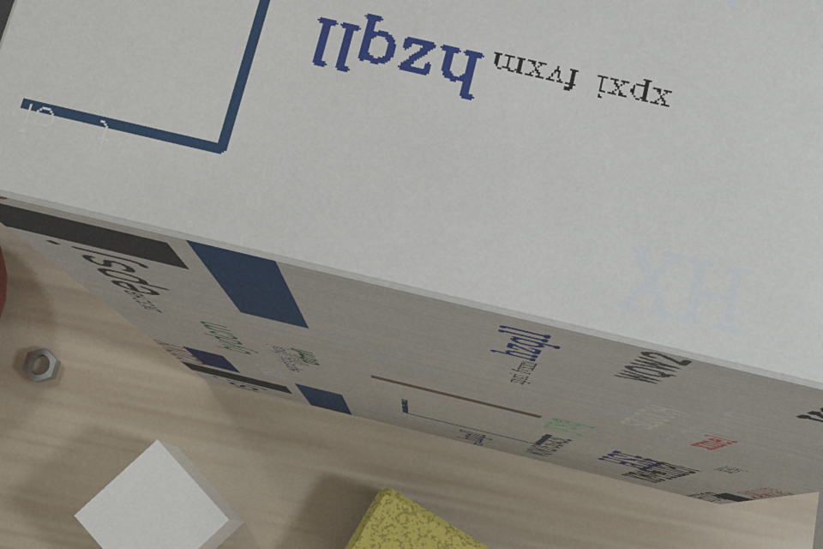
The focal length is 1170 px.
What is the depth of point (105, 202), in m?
0.17
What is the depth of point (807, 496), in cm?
36.3
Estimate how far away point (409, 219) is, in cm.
16.7
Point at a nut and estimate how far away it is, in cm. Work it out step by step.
Location: (32, 360)
Edges: (28, 352), (54, 378)
Apparent size = sqrt((54 - 28)**2 + (378 - 352)**2) = 37 px
Physical size ~ 1.2 cm
Depth = focal length * physical size / apparent size = 1170 * 1.2 / 37 = 37.9 cm
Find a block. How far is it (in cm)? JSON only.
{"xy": [159, 506], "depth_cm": 33.2}
